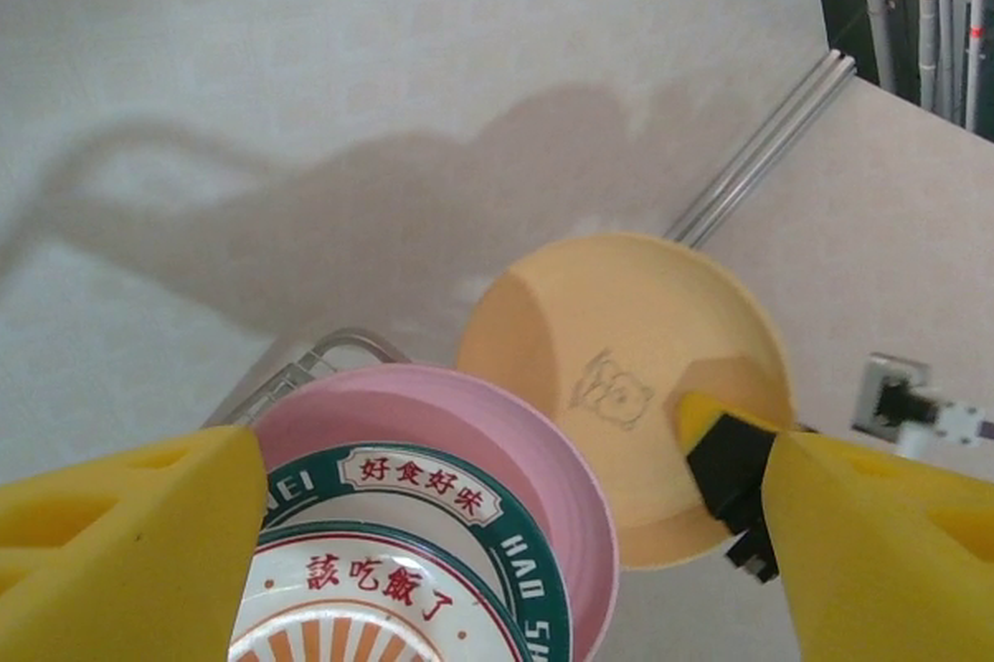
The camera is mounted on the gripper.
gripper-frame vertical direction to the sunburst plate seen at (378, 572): Down.
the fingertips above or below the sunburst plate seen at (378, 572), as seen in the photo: Above.
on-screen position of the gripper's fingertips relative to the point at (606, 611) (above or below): Above.
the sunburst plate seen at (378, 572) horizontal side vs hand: Left.
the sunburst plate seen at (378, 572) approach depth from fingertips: 9.4 cm.
